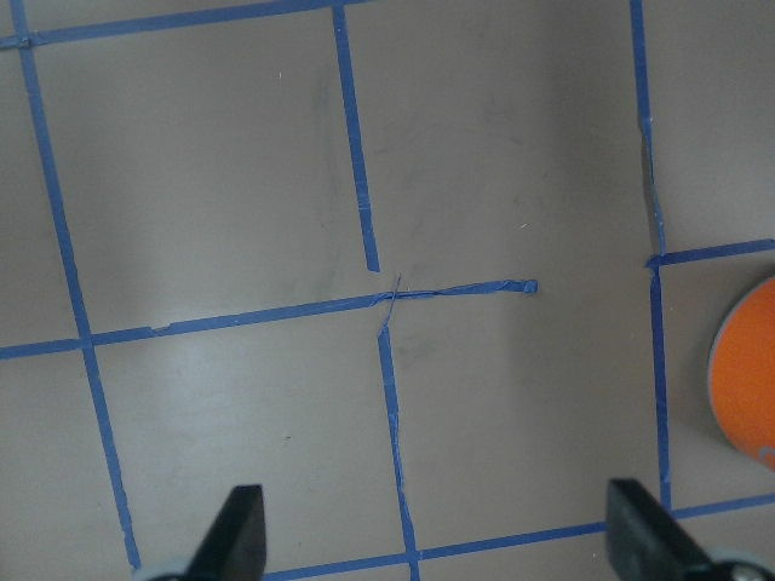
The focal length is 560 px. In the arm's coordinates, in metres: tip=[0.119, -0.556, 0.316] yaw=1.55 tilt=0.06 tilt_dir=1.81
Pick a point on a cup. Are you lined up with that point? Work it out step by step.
Cup: at (753, 381)
Where the gripper would land: (386, 328)
Error right in the picture ≈ 0.279 m
Error up in the picture ≈ -0.042 m
Picture right, in the arm's axes = (cos(yaw), sin(yaw)) = (cos(1.55), sin(1.55)) = (0.021, 1.000)
Picture up, in the arm's axes = (-sin(yaw), cos(yaw)) = (-1.000, 0.021)
Move = error right × picture right + error up × picture up = 0.279 × (0.021, 1.000) + (-0.042) × (-1.000, 0.021) = (0.048, 0.278) m
Goal = tip + move = (0.119, -0.556) + (0.048, 0.278) = (0.167, -0.278) m
Distance to move = √(0.048² + 0.278²) = 0.282 m
Lined up (within 0.02 m)? 0.282 ≥ 0.02, so no
